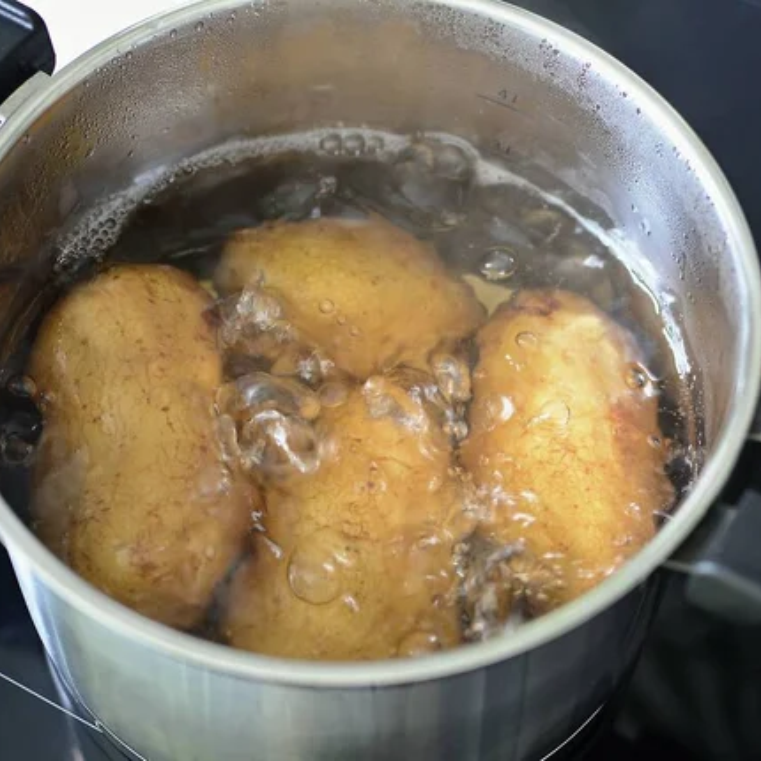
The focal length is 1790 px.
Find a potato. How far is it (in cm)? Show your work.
Pixel: (135, 443)
Edges: (114, 269), (167, 623)
Span in the image = √((167 − 114)² + (623 − 269)²) = 358 px
Actual span ≈ 9.3 cm
Distance = focal length × actual span / span in the image = 1790 × 9.3 / 358 = 46.5 cm
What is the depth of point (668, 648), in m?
0.488
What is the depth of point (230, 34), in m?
0.498
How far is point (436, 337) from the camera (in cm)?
50.1
